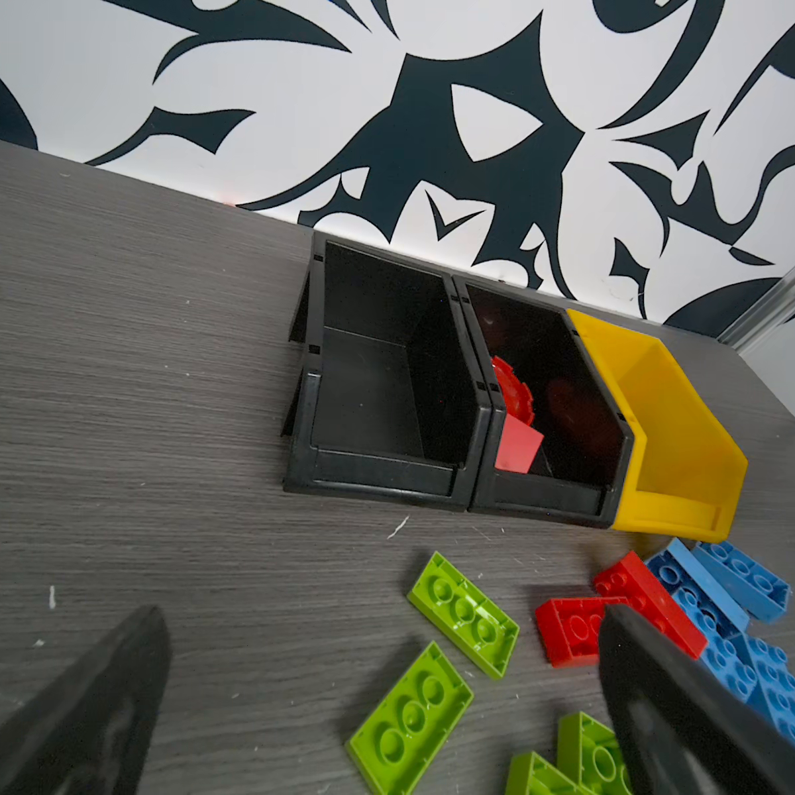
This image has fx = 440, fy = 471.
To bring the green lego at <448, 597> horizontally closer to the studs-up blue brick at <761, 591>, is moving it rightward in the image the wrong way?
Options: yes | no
no
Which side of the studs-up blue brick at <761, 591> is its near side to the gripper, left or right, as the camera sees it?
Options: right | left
left
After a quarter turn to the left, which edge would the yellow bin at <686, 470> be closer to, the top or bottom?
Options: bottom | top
top
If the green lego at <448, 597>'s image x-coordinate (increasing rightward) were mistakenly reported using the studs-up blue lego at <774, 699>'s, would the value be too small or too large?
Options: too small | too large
too large
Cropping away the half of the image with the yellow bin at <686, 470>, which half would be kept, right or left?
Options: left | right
left
